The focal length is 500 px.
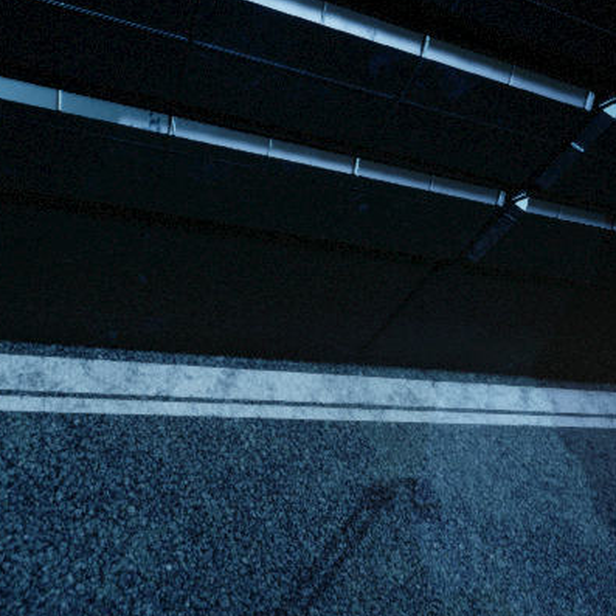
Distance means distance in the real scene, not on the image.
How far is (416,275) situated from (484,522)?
10.9 feet

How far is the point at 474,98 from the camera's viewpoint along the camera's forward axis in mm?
4037

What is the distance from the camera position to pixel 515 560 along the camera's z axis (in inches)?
247

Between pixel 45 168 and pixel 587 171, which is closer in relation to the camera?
pixel 45 168

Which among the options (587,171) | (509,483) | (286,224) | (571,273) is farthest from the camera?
(509,483)

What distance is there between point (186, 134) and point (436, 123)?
6.13 feet

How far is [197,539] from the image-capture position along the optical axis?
15.5ft

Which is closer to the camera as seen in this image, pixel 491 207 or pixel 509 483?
pixel 491 207

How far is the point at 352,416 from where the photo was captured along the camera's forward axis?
6.63 metres

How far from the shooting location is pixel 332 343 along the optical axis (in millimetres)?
6631

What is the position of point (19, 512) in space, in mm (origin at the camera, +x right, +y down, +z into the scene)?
(-2732, 1930, 4149)

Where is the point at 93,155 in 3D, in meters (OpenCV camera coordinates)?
(-1.57, -1.08, 3.58)

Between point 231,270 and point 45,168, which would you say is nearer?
point 45,168

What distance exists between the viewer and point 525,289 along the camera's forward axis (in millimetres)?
6572

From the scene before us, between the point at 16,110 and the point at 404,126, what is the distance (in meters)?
2.73

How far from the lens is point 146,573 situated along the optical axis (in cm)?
431

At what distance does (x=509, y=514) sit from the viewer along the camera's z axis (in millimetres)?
6707

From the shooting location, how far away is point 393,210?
4.71 m

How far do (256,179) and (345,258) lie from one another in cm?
159

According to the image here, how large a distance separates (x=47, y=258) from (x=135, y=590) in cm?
323

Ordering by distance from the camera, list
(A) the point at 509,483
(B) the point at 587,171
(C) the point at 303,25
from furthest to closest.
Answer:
(A) the point at 509,483 → (B) the point at 587,171 → (C) the point at 303,25

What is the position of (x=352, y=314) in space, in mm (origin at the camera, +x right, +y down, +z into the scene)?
(500, 113, 6204)

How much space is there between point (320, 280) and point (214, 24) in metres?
2.86
